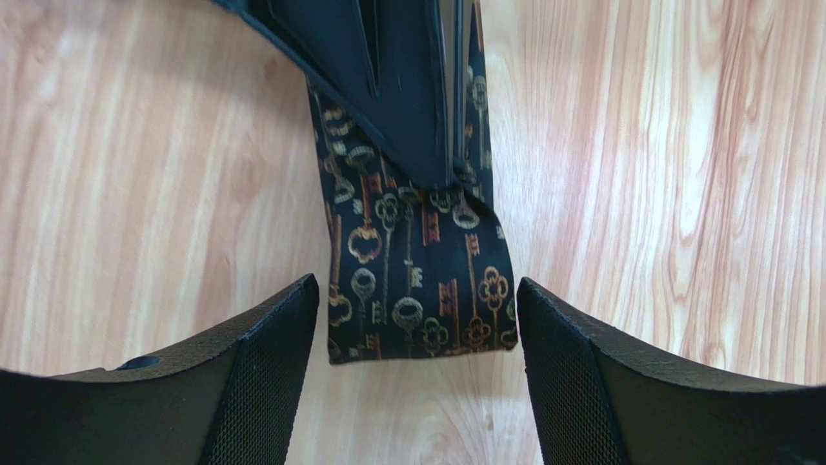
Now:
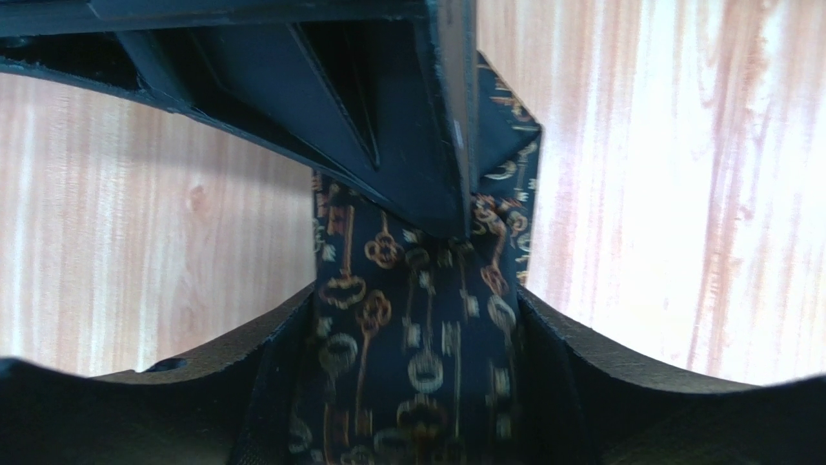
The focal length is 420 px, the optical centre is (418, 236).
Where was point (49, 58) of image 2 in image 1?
moved
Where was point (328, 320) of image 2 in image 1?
moved
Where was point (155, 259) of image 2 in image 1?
[226, 117]
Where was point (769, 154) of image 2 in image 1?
[770, 67]
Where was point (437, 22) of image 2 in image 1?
moved
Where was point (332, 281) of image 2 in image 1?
moved
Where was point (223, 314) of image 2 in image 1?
[279, 168]
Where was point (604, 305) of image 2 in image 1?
[620, 188]
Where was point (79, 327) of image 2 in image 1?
[152, 171]
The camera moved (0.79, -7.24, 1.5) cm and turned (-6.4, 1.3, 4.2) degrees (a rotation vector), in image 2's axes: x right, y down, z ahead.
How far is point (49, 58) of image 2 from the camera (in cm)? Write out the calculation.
Match in image 1: it moved, so can't triangulate
Estimated depth: about 8.5 cm
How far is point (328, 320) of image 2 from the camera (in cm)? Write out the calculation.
Match in image 1: it moved, so can't triangulate
Estimated depth: about 11.3 cm
